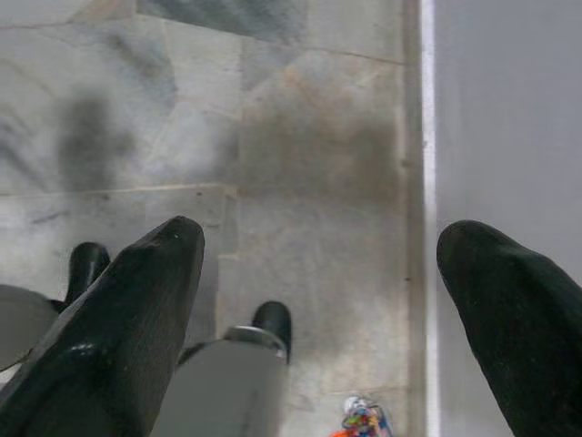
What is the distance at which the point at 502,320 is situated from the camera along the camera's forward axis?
73 mm

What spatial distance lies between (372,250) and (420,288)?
0.100m

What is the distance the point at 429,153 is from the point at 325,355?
1.196ft

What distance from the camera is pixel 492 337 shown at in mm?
76

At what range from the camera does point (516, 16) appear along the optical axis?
0.334 metres

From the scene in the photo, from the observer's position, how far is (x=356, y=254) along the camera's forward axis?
620 mm

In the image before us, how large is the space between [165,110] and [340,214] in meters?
0.356

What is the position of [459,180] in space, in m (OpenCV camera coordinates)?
(0.211, -0.043, 0.449)

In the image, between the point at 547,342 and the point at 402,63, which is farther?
the point at 402,63

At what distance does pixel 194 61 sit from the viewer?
2.127ft

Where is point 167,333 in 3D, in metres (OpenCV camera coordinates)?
(-0.024, 0.024, 0.074)

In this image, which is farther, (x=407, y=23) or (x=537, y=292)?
(x=407, y=23)

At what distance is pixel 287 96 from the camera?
64.2 cm

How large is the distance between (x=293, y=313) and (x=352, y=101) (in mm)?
380

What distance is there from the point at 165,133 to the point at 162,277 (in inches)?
24.46

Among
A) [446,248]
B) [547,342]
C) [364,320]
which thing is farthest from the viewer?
[364,320]

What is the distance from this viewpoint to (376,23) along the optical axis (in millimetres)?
648

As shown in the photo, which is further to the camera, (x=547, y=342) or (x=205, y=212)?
(x=205, y=212)

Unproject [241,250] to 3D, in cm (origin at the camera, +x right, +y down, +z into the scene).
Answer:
(-8.1, 6.0, 62.5)

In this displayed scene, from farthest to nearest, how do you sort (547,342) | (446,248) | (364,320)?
(364,320) → (446,248) → (547,342)

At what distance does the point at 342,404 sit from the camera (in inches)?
23.75

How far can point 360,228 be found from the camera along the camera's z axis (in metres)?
0.622

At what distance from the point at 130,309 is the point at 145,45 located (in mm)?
710
